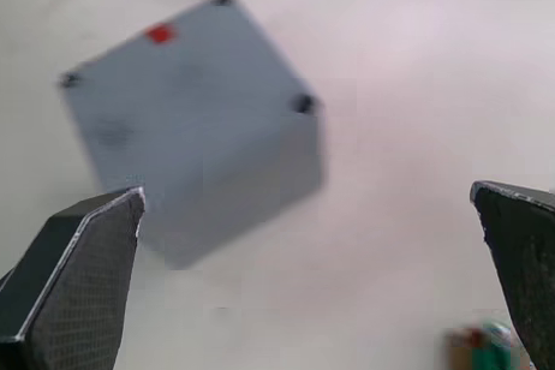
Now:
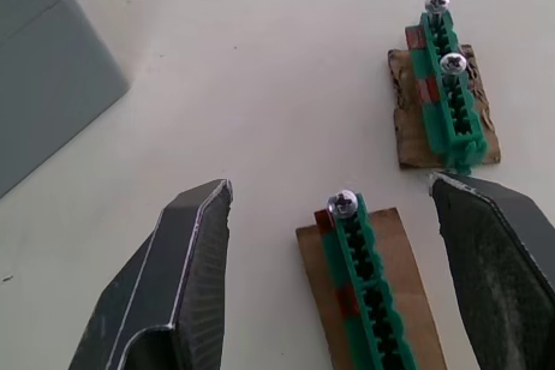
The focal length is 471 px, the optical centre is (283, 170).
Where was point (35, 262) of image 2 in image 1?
[244, 303]
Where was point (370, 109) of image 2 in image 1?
hidden
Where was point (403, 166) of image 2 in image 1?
hidden
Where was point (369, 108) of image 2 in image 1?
hidden
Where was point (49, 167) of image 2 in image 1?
[259, 230]
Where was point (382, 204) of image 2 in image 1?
hidden
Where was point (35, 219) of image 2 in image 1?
[245, 269]
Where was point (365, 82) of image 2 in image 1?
hidden
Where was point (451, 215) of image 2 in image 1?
on the gripper
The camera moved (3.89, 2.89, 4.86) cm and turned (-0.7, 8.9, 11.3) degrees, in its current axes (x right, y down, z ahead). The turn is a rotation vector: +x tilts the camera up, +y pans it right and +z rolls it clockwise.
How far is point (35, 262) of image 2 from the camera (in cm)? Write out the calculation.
Match in image 1: (244, 303)
Lens distortion: small
Without the rotation = (244, 303) rotated by (0.7, -8.9, -11.3) degrees = (197, 312)
Shift in x = 197 - 35 = 162 px
Pixels from centre = 197 - 283 = -86 px
Depth = (focal length * move right - pixels from centre * move ahead) / shift = (471 * 3.89 - (-86) * 4.86) / 162 = (1832.19 - (-417.96)) / 162 = 2250.15 / 162 = 13.9 cm
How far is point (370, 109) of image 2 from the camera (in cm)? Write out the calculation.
Match in image 1: hidden, so can't triangulate
Estimated depth: about 14.6 cm
